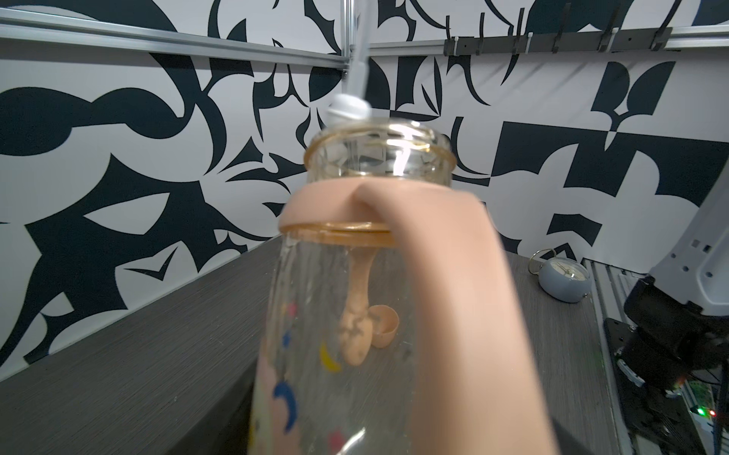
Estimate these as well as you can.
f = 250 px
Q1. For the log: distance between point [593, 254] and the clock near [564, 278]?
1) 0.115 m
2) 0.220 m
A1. 2

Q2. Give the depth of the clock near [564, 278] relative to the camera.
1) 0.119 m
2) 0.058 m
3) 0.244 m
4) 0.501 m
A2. 4

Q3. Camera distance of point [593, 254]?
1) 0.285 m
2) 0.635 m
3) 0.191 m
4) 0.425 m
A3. 2

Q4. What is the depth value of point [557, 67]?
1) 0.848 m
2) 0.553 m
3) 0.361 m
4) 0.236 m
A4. 2

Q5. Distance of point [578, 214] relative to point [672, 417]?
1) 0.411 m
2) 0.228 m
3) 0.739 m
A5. 1

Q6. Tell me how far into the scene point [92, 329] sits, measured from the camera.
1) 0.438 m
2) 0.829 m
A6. 1

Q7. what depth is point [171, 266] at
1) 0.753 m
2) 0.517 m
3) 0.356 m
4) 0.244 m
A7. 2

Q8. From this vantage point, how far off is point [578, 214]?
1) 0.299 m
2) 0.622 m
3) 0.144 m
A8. 2

